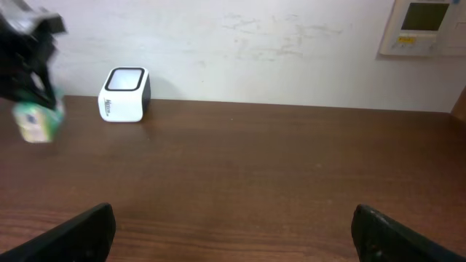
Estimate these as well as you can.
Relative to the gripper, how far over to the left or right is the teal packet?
Left by 27.3 centimetres.
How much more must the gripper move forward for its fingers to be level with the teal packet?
~23.4 centimetres.
